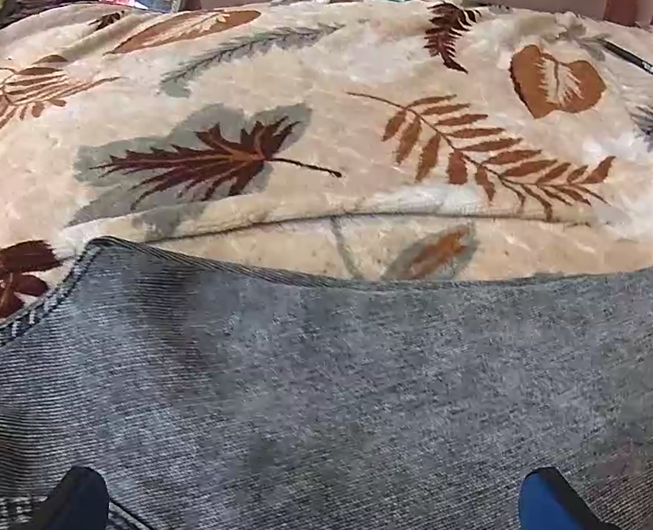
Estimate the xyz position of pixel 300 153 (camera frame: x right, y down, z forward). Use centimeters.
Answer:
(-1.5, -6.6, 27.9)

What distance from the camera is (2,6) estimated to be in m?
0.443

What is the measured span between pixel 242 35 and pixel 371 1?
0.194 m

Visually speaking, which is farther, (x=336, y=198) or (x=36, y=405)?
(x=336, y=198)

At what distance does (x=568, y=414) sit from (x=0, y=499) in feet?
0.656

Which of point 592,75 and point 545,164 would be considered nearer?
point 545,164

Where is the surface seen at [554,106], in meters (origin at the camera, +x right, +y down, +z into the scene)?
(0.190, -0.139, 0.361)

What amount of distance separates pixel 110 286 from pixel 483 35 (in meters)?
0.450

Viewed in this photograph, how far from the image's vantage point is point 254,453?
0.141 meters

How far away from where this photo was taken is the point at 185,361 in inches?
6.12

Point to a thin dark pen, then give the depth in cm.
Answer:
[652, 70], 46.2 cm

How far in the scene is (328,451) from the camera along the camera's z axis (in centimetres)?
14.4

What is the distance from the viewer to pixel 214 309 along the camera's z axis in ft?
0.552

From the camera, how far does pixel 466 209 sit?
0.240m

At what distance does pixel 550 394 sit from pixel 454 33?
408 millimetres

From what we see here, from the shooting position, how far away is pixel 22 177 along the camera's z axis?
0.263m

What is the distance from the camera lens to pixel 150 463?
13.7cm

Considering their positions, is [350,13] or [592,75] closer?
[592,75]

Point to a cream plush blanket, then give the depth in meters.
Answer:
(280, 122), 0.307 meters

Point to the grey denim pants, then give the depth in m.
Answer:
(391, 389), 0.161 m
